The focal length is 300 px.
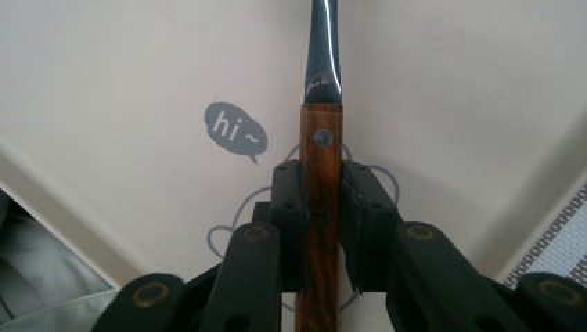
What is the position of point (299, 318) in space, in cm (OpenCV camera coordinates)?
(0.2, 4.7, 9.1)

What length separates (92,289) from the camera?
20.1 cm

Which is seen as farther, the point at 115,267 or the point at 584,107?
the point at 115,267

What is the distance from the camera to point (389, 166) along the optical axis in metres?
0.120

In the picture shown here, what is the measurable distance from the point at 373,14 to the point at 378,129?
4.7 cm

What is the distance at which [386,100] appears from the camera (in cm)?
12.0

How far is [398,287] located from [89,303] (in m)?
0.208

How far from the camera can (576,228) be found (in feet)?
0.359

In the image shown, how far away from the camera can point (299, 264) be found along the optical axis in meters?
0.076

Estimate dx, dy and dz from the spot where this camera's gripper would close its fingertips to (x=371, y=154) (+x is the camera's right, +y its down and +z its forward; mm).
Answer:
(23, -11, 9)

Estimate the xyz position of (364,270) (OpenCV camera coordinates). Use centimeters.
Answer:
(1.8, 2.7, 7.7)

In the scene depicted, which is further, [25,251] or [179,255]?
[25,251]

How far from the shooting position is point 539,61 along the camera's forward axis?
0.109m

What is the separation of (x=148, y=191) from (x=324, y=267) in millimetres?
94

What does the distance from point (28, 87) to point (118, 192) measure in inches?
2.94

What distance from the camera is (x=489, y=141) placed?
11.2 centimetres

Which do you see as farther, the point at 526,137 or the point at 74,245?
the point at 74,245

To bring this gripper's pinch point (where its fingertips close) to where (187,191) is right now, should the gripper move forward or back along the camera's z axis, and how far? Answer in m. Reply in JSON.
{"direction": "forward", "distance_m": 0.025}

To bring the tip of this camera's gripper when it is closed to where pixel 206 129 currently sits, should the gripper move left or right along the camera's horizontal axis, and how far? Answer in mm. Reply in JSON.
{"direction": "left", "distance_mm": 47}

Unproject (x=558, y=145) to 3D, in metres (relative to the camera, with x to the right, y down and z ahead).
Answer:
(0.095, -0.007, 0.107)

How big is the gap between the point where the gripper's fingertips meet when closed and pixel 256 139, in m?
0.036

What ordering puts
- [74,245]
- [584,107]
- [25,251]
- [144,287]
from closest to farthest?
[144,287] → [584,107] → [74,245] → [25,251]

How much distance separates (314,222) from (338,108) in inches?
1.35

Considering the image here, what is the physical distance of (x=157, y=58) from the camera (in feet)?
0.458

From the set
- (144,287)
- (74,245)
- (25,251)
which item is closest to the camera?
(144,287)

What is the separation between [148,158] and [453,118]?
0.132m

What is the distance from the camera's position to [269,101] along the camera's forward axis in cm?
13.0
